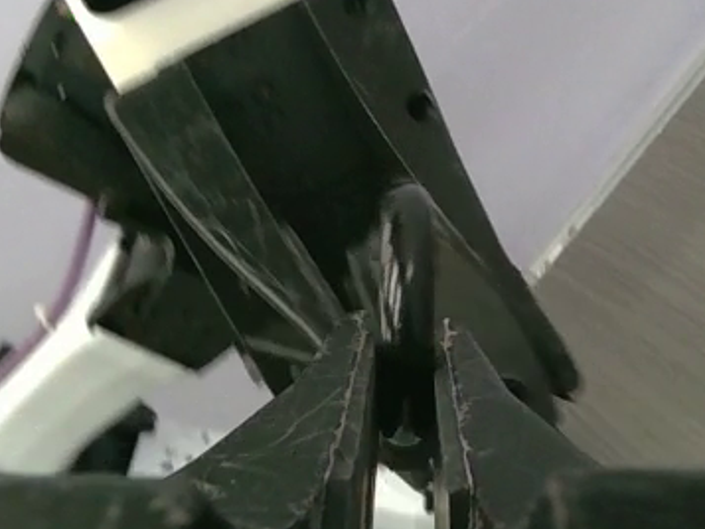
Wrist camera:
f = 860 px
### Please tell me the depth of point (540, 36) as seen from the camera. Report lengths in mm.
772

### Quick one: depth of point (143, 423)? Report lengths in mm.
562

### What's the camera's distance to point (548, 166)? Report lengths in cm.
82.8

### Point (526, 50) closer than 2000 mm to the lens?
Yep

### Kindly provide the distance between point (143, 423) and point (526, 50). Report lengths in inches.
18.5

